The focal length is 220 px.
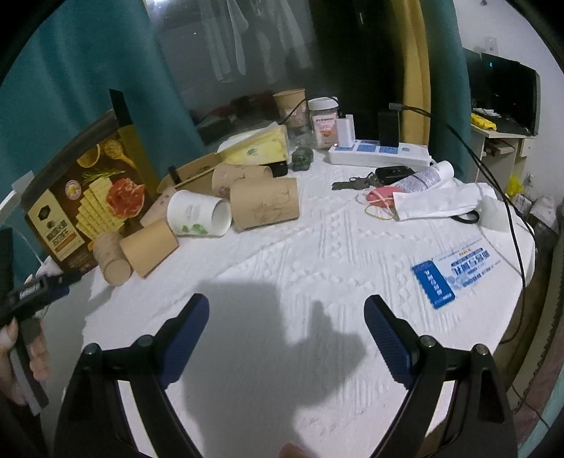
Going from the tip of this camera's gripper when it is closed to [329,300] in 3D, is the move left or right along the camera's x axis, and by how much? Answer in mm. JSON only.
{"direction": "right", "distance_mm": 41}

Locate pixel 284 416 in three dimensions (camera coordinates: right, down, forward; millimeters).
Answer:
(-1, 143, 127)

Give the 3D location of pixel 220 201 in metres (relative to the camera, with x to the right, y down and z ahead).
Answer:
(-0.092, -0.049, 0.292)

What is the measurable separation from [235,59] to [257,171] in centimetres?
62.1

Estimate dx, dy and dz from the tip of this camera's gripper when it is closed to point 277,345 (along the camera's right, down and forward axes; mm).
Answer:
(-8, 62, 48)

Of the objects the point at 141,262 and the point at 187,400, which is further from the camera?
the point at 141,262

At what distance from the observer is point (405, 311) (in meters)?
0.167

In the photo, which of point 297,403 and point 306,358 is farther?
point 306,358

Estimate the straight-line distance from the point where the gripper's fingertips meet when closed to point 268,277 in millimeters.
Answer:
110

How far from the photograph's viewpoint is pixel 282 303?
0.209 metres

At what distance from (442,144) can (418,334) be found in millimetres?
810

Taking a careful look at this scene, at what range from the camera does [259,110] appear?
0.731m

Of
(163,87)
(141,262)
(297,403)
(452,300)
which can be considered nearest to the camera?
(297,403)

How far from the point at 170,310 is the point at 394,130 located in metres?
0.450

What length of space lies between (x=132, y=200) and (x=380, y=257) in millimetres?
423

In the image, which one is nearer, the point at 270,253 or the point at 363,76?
the point at 270,253

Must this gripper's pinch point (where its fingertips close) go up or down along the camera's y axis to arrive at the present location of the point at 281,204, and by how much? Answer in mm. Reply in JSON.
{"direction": "up", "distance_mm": 76}

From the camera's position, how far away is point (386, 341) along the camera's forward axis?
80mm

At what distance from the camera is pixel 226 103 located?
2.160ft

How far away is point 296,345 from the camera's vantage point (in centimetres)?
17.3

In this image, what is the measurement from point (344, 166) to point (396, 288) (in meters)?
0.261

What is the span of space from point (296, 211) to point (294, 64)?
786 millimetres

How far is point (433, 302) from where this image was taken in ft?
0.532

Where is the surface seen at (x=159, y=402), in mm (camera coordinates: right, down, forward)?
(-37, 49, 41)

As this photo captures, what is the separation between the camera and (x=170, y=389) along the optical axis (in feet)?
0.505

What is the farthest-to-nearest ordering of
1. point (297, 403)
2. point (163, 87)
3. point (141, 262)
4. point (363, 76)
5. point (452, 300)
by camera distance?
point (363, 76) > point (163, 87) > point (141, 262) > point (452, 300) > point (297, 403)

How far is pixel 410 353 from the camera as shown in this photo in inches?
2.45
